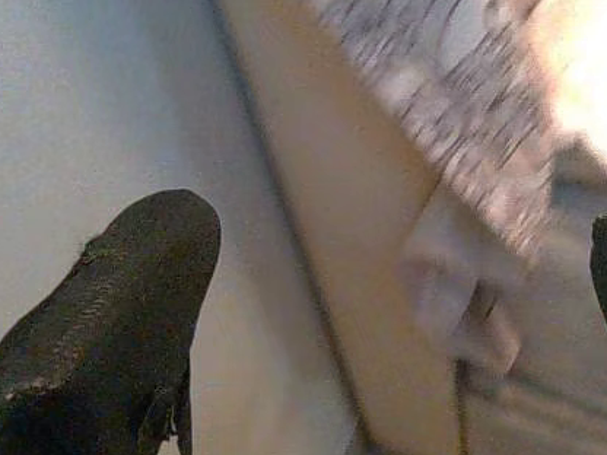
From where the picture was taken, the point at (590,177) is about 405 mm away.
Straight-line distance, the point at (455,159) to the point at (509,67): 58 mm.
The point at (455,159) and the point at (104,274) differ in depth, and the closer of them is the point at (104,274).
